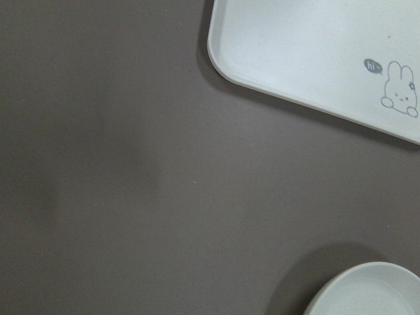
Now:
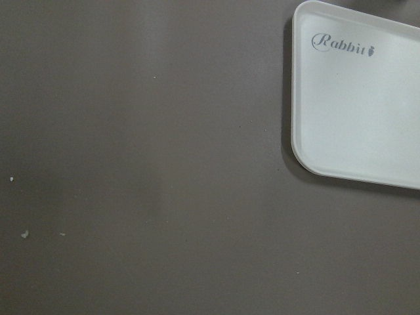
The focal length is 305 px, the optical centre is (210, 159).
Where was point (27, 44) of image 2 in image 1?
out of view
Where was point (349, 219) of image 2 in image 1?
[259, 134]
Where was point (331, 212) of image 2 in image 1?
[241, 124]
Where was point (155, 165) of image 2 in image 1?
[37, 40]
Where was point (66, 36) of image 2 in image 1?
out of view
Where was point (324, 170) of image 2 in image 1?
[240, 79]
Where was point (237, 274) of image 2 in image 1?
[123, 172]
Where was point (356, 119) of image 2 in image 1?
[286, 32]
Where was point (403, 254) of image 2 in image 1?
[309, 176]
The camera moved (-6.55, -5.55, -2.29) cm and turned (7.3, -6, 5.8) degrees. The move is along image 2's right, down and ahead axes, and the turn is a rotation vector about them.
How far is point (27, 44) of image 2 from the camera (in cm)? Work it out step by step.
Match in image 1: out of view, so can't triangulate
Estimated depth: about 29.1 cm
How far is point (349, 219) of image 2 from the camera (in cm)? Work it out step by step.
Match in image 1: (259, 134)
Lens distortion: small
Corrected for the turn = (259, 134) rotated by (-7.3, 6, -5.8) degrees = (291, 166)
Shift in x = 291 - 349 = -58 px
Pixels from centre = 291 - 210 = 81 px
Depth = (focal length * move right - pixels from centre * move ahead) / shift = (305 * (-6.55) - 81 * (-2.29)) / (-58) = (-1997.75 - (-185.49)) / (-58) = -1812.26 / (-58) = 31.2 cm
